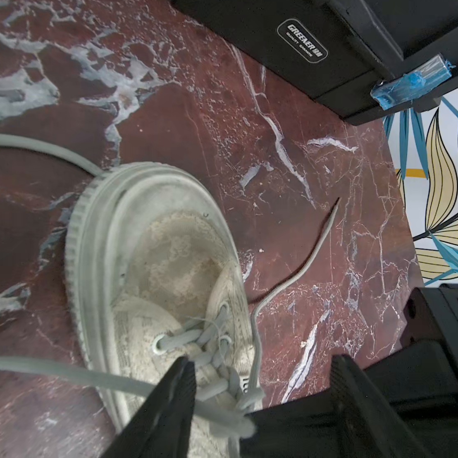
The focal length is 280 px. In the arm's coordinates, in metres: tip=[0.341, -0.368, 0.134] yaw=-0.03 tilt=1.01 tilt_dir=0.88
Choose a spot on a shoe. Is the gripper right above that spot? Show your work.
Shoe: at (176, 262)
Going straight down, the gripper lands at: (172, 341)
Offset right in the image ≈ 0.008 m
Offset up in the image ≈ 0.037 m
Image right, in the arm's axes = (cos(yaw), sin(yaw)) = (cos(-0.03), sin(-0.03)) = (1.000, -0.030)
Image up, in the arm's axes = (-sin(yaw), cos(yaw)) = (0.030, 1.000)
Move = offset right * image right + offset up * image up = 0.008 * (1.000, -0.030) + 0.037 * (0.030, 1.000) = (0.009, 0.037) m
Goal = tip + move = (0.341, -0.368) + (0.009, 0.037) = (0.350, -0.331) m
Length of the move = sqrt(0.009^2 + 0.037^2) = 0.038 m
Lined up (within 0.02 m)? 0.038 >= 0.02, so no
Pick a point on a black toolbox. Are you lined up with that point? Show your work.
Black toolbox: at (342, 26)
Going straight down, the gripper lands at: (172, 341)
Offset right in the image ≈ 0.110 m
Offset up in the image ≈ 0.226 m
Image right, in the arm's axes = (cos(yaw), sin(yaw)) = (cos(-0.03), sin(-0.03)) = (1.000, -0.030)
Image up, in the arm's axes = (-sin(yaw), cos(yaw)) = (0.030, 1.000)
Move = offset right * image right + offset up * image up = 0.110 * (1.000, -0.030) + 0.226 * (0.030, 1.000) = (0.117, 0.223) m
Goal = tip + move = (0.341, -0.368) + (0.117, 0.223) = (0.458, -0.145) m
Length of the move = sqrt(0.117^2 + 0.223^2) = 0.252 m
Lined up (within 0.02 m)? 0.252 >= 0.02, so no
